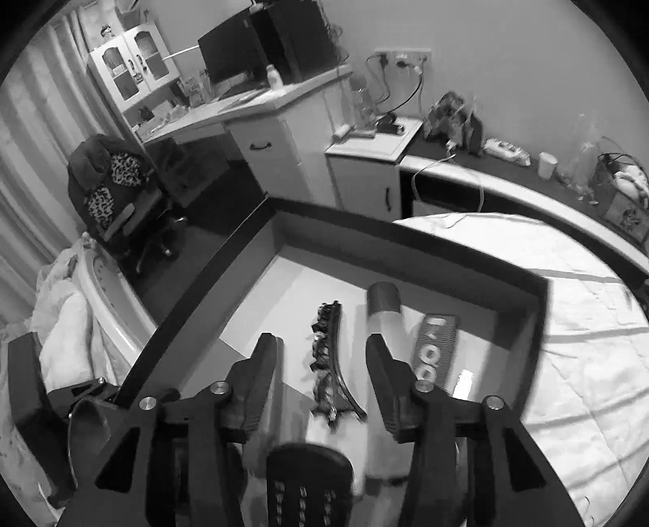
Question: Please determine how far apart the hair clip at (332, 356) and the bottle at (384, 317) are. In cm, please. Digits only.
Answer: 4.1

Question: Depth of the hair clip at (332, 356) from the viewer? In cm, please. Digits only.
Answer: 15.2

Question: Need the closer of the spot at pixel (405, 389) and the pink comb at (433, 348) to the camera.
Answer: spot at pixel (405, 389)

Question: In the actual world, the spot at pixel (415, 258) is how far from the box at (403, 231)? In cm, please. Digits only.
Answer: 2.3

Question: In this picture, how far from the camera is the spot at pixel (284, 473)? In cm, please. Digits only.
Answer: 9.7

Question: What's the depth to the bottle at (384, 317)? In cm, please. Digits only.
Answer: 15.4

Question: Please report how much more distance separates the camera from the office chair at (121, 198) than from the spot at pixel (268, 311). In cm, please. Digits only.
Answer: 110.4

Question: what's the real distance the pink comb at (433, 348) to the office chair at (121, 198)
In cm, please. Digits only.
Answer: 200.4

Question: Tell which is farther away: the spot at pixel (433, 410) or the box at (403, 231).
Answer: box at (403, 231)

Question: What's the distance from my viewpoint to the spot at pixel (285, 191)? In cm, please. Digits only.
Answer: 103.4

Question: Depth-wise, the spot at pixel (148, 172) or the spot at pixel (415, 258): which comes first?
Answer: spot at pixel (415, 258)

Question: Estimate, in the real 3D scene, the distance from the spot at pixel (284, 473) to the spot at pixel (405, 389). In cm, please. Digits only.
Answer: 8.0

